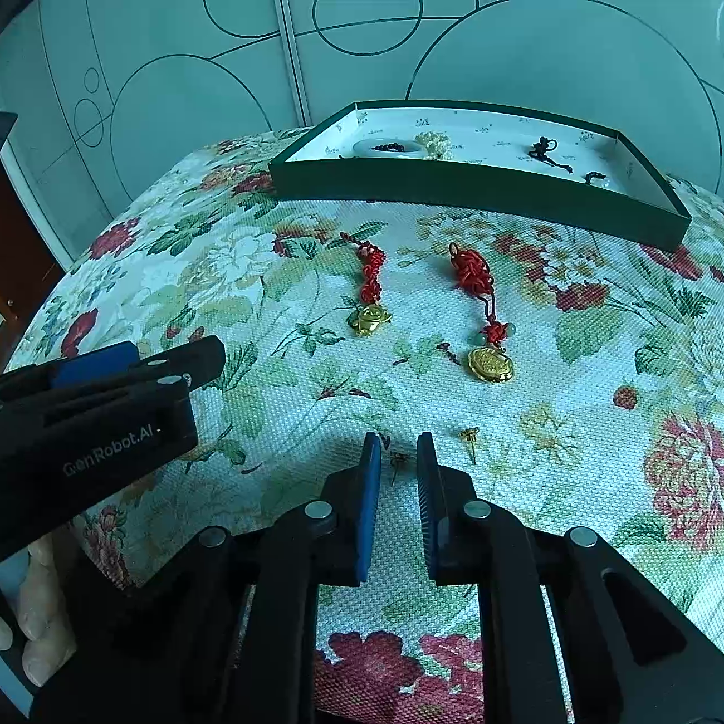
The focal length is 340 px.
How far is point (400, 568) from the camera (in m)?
0.10
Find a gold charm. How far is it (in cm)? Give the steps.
Pixel: (489, 363)
Edge pixels: (469, 364), (513, 364)
Apparent size = 513 − 469 = 44 px
Real size ≈ 2.0 cm
Distance = focal length × real size / apparent size = 340 × 2.0 / 44 = 15.5 cm
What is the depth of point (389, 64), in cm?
33.3
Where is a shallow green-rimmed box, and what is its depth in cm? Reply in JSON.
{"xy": [489, 172], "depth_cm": 19.6}
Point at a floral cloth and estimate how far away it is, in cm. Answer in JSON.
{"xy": [669, 413], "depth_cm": 12.7}
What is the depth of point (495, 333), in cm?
15.3
